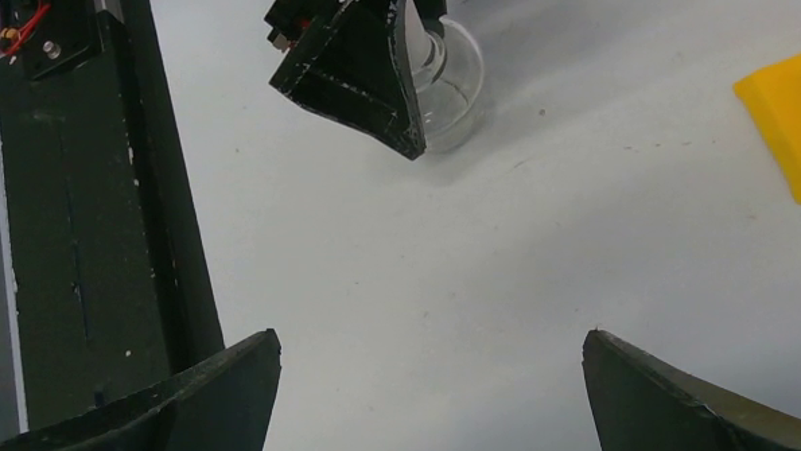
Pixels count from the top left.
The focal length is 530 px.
the yellow holed tube rack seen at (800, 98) camera distance: 10.9 inches
the yellow holed tube rack offset from gripper (L/R): 7.7 inches to the right
